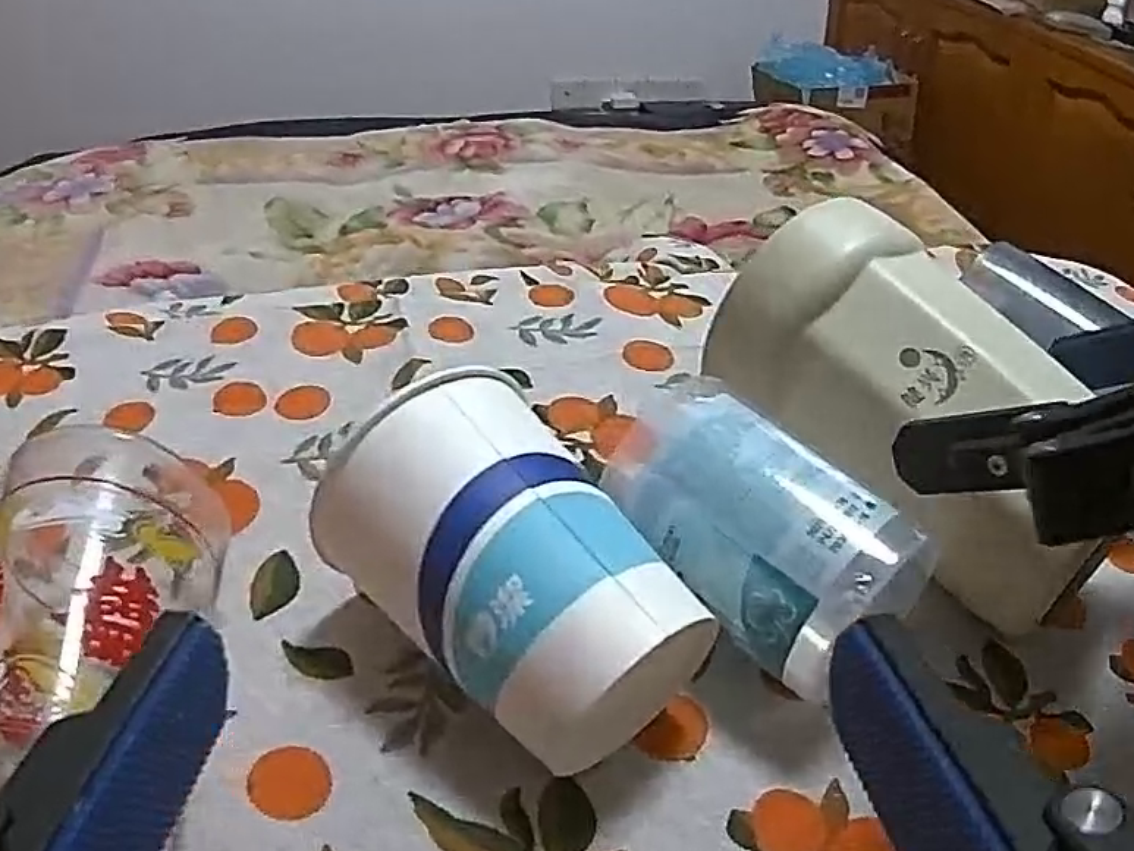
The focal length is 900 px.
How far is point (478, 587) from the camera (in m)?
0.189
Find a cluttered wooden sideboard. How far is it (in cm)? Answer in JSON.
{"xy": [1040, 134], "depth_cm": 152.6}
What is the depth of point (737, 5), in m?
2.138
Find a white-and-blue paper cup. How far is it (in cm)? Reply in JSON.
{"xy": [454, 511], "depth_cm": 19.7}
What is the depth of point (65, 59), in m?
1.792
